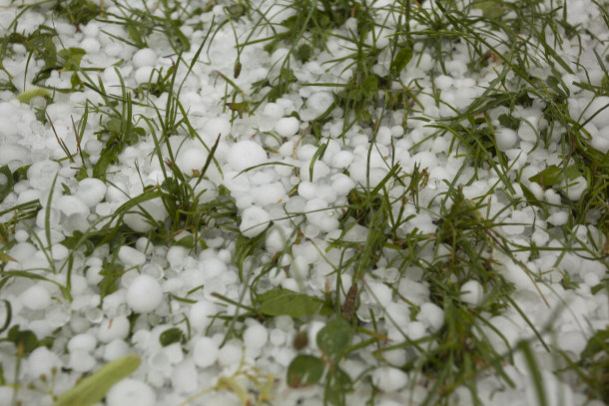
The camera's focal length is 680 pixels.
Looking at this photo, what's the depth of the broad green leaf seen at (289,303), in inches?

Around 8.3 inches.

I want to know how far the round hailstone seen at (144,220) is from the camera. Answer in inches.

Around 9.0 inches.

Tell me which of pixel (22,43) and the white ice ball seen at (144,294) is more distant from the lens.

Pixel (22,43).

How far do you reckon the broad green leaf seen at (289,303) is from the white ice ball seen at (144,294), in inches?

Around 1.7 inches.

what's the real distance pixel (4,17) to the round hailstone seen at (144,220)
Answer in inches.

Around 5.7 inches.

